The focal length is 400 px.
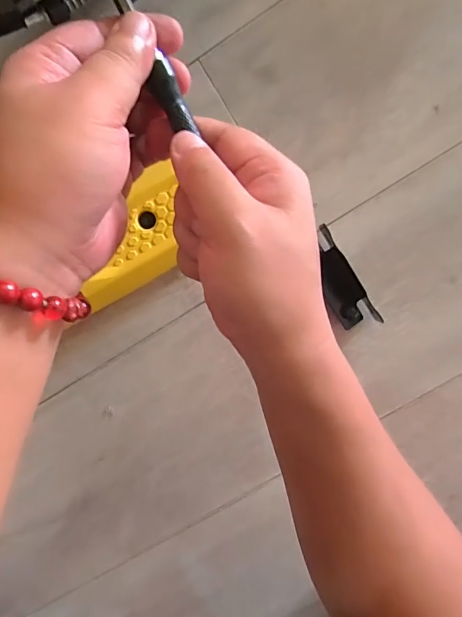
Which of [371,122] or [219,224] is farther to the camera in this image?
[371,122]

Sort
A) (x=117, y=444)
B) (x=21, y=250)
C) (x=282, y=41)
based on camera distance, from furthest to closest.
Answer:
(x=117, y=444)
(x=282, y=41)
(x=21, y=250)

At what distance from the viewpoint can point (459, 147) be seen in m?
0.378

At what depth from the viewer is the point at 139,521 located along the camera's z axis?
0.447 meters

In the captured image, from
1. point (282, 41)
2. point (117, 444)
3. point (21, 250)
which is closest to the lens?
point (21, 250)

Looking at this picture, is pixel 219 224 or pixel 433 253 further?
pixel 433 253

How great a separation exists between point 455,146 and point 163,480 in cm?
44.3

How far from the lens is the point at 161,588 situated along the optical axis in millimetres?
455

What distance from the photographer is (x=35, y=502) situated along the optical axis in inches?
17.90

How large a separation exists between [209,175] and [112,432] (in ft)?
1.121

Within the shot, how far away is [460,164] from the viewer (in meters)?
0.378

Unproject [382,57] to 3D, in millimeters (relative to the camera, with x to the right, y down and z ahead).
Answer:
(141, -233, 373)

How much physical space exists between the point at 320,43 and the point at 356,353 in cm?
29.8

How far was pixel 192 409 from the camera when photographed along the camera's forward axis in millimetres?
410

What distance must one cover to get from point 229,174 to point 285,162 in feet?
0.099

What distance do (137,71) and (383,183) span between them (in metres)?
0.288

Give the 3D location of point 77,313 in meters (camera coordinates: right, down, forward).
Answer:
(-0.068, 0.002, 0.178)

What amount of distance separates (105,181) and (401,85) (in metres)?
0.339

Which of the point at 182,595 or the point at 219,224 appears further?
the point at 182,595

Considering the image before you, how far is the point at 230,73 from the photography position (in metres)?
0.382

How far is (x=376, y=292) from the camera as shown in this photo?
0.400 m

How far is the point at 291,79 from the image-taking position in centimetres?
38.4

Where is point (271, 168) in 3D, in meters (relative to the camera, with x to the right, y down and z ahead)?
(0.019, -0.065, 0.186)
